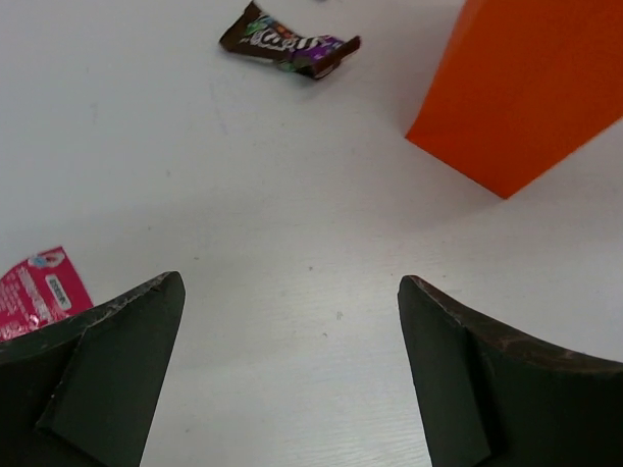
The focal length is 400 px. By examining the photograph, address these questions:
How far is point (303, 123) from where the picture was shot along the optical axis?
0.378 meters

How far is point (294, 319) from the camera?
32.3 cm

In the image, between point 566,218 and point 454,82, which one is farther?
point 566,218

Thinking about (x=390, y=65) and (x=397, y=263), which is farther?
(x=390, y=65)

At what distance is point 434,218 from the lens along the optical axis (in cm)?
36.3

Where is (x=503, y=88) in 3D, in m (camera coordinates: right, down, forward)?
(0.134, -0.102, 0.282)

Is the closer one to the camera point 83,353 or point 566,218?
point 83,353

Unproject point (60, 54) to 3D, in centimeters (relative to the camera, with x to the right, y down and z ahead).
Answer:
(-23.8, -17.0, 37.2)

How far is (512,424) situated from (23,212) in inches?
14.89

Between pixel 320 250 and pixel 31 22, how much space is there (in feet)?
1.163

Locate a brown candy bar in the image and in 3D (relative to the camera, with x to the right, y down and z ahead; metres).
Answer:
(289, 42), at (-0.020, -0.173, 0.362)

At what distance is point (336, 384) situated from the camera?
31.2 centimetres

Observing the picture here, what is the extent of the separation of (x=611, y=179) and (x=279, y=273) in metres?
0.338

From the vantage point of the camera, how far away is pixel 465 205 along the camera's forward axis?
370 mm

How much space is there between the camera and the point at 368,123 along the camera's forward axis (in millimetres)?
385

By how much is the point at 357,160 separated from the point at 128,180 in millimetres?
204

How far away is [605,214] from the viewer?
1.256 feet

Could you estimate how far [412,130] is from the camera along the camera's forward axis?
1.211ft
